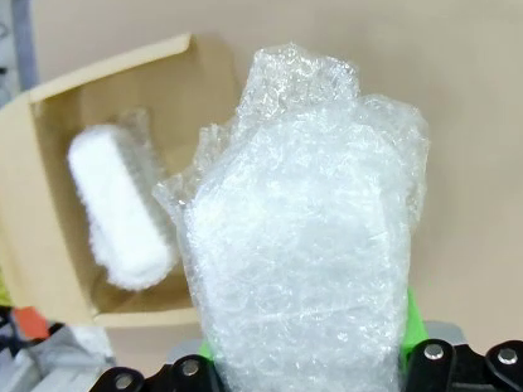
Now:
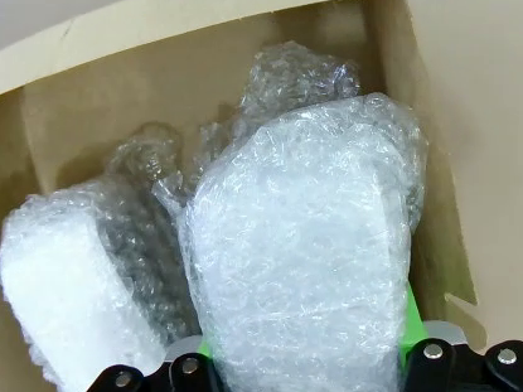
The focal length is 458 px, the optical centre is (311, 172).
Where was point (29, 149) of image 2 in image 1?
[83, 118]
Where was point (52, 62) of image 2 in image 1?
[99, 73]
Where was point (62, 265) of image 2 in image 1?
[96, 149]
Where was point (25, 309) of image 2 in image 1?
[79, 169]
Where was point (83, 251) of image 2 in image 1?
[105, 143]
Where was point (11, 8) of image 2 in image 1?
[75, 51]
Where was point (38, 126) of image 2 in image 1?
[88, 107]
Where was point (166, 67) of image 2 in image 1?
[146, 79]
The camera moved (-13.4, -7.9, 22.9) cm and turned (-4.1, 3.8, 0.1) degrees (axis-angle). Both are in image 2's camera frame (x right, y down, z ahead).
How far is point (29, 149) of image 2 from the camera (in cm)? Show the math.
Match in image 1: (83, 118)
Lens distortion: too large to triangulate
Depth by eye: about 20.5 cm
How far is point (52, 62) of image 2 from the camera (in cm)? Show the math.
Match in image 1: (99, 73)
Lens distortion: too large to triangulate
Depth by eye: about 11.0 cm
